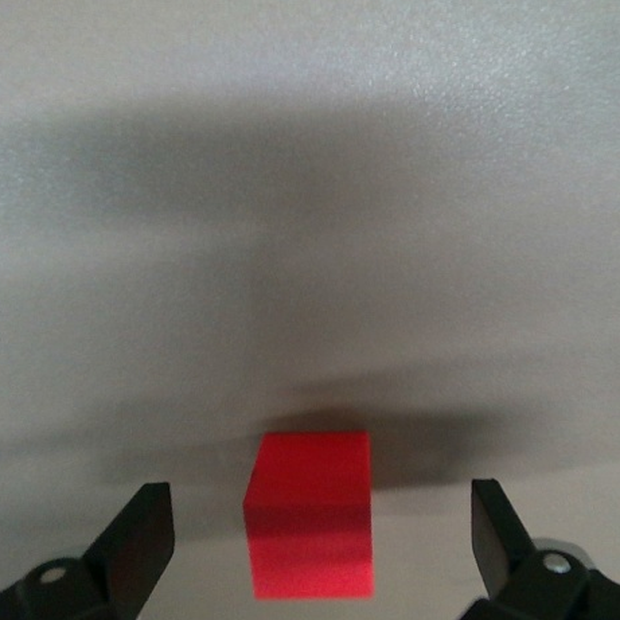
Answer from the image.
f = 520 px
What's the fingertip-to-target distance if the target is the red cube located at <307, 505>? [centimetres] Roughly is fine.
2 centimetres
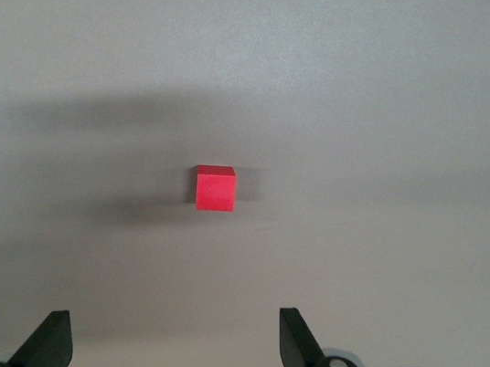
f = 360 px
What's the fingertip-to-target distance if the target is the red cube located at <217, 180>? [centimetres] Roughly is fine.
17 centimetres
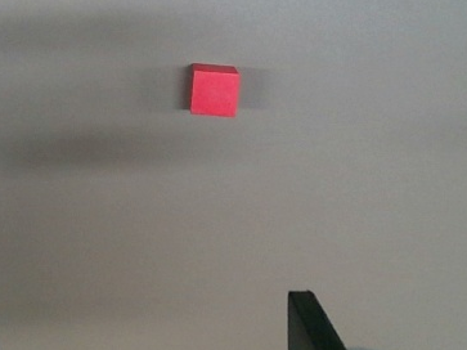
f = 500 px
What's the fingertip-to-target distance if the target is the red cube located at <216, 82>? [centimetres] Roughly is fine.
24 centimetres
